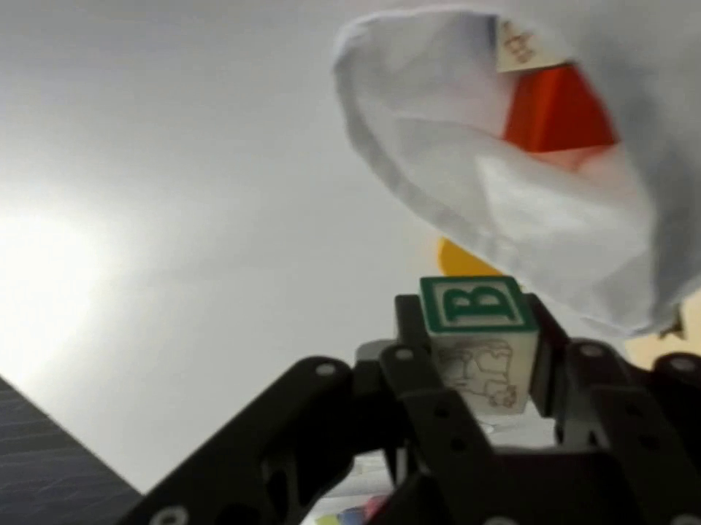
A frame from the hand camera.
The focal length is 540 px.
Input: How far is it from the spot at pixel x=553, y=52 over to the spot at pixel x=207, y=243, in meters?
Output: Estimated: 0.212 meters.
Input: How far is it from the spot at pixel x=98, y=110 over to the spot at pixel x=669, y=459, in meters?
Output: Estimated: 0.261 meters.
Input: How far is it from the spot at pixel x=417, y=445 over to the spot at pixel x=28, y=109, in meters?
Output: Estimated: 0.251 meters.
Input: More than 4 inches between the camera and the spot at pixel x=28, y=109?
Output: Yes.
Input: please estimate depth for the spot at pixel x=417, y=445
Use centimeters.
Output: Depth: 8.9 centimeters.
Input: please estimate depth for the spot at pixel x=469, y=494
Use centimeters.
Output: Depth: 7.4 centimeters.
